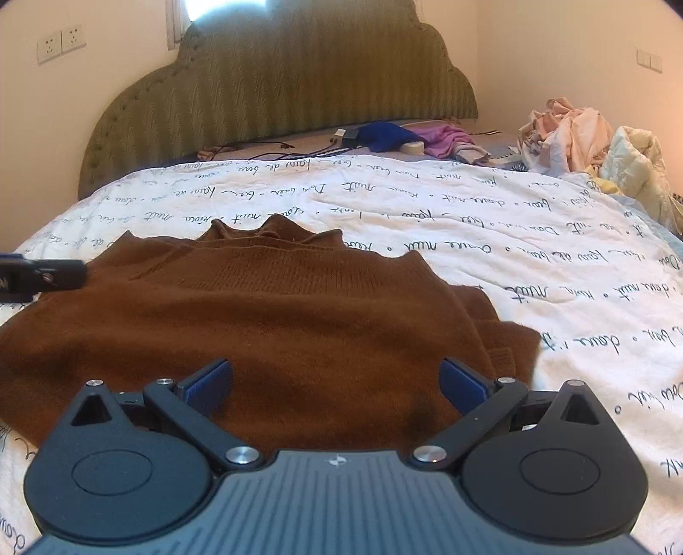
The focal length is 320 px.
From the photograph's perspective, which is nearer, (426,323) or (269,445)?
(269,445)

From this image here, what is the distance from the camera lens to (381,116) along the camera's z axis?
4.324 feet

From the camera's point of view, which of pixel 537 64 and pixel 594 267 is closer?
pixel 594 267

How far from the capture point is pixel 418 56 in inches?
49.78

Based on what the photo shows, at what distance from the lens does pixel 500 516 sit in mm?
38

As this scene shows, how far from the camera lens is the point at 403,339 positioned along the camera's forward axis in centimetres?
20.4

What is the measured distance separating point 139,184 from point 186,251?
1.010ft

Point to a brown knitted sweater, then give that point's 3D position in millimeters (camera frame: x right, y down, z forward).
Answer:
[273, 316], at (-46, 21, 222)

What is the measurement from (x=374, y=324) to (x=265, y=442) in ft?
0.343

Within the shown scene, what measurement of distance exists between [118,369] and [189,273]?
0.395 ft

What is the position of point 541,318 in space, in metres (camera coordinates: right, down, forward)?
(0.165, 0.025, 0.222)

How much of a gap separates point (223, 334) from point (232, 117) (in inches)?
38.17

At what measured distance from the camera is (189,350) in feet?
0.660

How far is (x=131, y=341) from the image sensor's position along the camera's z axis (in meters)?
0.203

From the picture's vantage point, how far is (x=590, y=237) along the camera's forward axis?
30.9cm

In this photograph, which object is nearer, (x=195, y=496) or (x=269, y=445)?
(x=195, y=496)

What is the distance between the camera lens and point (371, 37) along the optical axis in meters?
1.066

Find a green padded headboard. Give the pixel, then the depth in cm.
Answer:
(278, 86), 96.1 cm

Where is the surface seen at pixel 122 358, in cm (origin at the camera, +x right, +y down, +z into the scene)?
(-15.6, 5.1, 18.8)

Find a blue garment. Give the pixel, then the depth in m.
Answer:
(384, 135), 0.867 m
